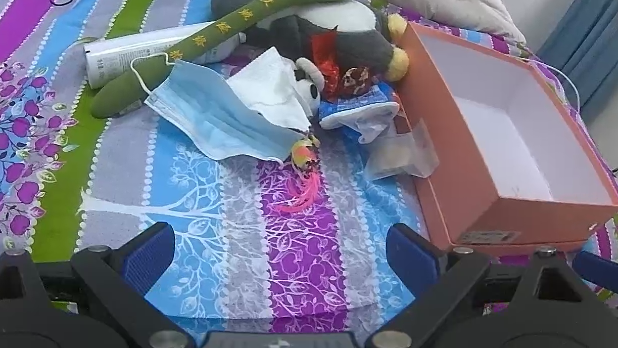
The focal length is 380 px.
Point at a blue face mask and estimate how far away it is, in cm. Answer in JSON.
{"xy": [196, 99], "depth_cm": 43.6}
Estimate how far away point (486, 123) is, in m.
0.628
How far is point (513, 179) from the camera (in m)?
0.538
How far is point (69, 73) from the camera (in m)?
0.436
